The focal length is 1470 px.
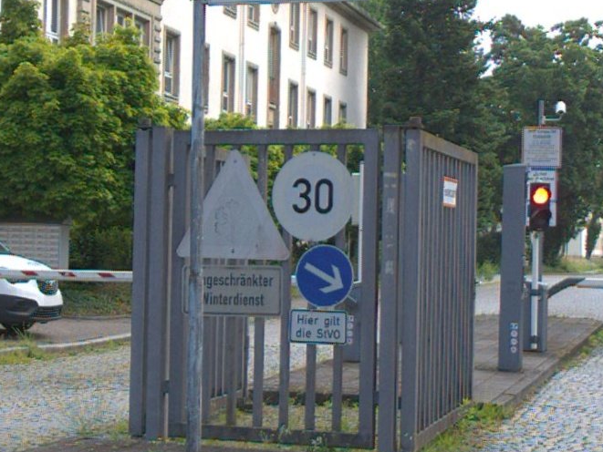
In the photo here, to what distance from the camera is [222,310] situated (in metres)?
10.3

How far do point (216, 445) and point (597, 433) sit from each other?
12.4 feet

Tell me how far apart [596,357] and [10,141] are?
1108 cm

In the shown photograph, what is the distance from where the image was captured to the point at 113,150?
89.4ft

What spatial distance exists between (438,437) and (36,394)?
5305 millimetres

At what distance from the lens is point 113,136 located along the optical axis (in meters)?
26.6

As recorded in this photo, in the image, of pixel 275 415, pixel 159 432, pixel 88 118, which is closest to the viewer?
pixel 159 432

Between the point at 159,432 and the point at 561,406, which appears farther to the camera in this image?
the point at 561,406

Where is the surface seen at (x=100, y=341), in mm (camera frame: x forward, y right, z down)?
(23217, -3185, 1738)

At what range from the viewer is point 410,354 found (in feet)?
32.9

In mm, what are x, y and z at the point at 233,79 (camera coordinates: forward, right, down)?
(53126, -2436, -5020)

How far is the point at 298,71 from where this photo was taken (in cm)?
6197

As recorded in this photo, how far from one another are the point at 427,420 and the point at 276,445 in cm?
119

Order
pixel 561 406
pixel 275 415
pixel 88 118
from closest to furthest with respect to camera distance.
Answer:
pixel 275 415, pixel 561 406, pixel 88 118

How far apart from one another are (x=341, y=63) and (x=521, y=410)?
57.2 metres

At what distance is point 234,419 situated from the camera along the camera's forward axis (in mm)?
12332

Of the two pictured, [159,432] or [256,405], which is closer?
[159,432]

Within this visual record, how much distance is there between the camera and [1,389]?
50.6ft

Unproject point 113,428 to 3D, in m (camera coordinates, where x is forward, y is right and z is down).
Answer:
(11.55, -1.49, 1.52)

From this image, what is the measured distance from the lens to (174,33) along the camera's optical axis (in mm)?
47109

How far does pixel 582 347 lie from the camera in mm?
21446

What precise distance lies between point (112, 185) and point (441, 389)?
1675cm
